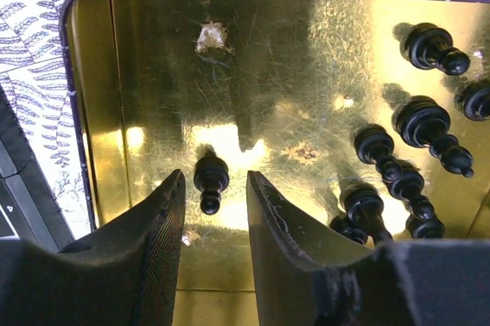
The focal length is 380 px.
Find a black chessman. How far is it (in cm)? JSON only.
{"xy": [422, 122], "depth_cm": 14.5}
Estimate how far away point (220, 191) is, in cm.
16.5
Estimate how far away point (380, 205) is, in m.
0.169
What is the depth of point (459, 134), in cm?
15.8
